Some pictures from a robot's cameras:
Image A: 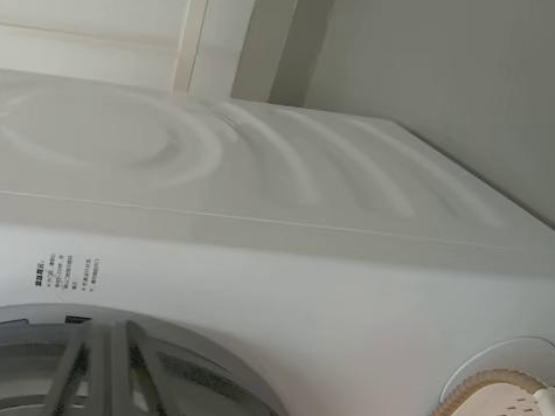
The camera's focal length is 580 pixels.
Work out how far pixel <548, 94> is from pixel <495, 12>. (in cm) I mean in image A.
14.1 cm
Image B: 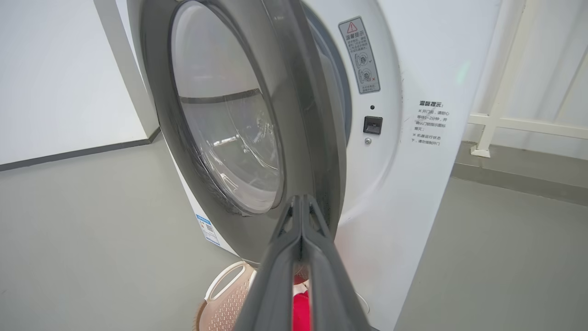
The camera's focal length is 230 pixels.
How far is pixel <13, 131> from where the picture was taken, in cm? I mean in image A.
50.6 cm
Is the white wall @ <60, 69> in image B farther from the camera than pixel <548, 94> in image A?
Yes
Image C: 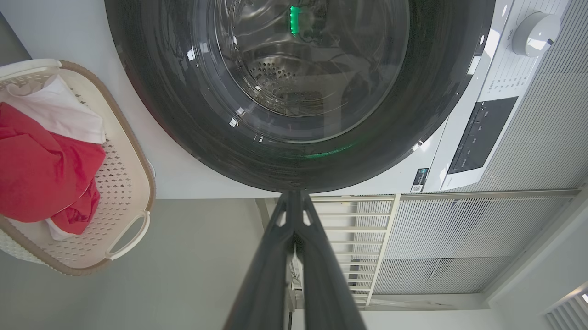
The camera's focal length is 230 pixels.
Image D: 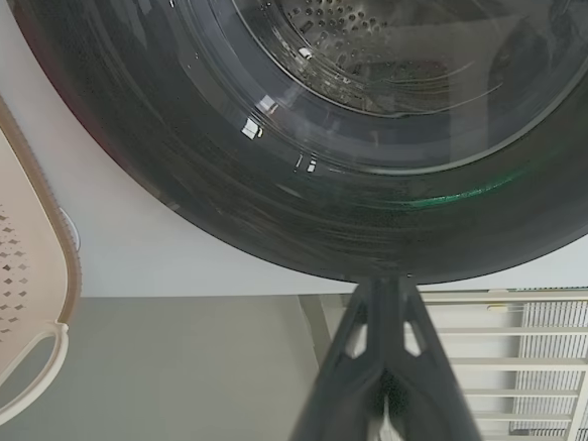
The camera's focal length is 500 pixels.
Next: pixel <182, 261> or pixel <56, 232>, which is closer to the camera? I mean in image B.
Pixel <182, 261>
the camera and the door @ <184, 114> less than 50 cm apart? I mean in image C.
Yes
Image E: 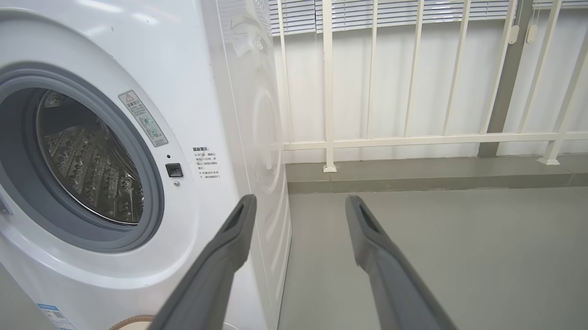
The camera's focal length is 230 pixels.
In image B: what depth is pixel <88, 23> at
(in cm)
104.1 cm
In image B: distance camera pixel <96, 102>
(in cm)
120.5 cm
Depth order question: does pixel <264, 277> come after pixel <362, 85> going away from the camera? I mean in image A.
No
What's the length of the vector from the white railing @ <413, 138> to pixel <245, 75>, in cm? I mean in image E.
97.0 cm
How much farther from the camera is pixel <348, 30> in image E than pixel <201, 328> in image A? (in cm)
56.1 cm
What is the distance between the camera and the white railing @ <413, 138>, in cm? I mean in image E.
106.6 cm
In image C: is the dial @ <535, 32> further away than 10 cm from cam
Yes
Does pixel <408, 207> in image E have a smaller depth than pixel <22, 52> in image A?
Yes
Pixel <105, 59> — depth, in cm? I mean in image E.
27.8 cm
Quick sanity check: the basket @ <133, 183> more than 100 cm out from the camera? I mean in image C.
No
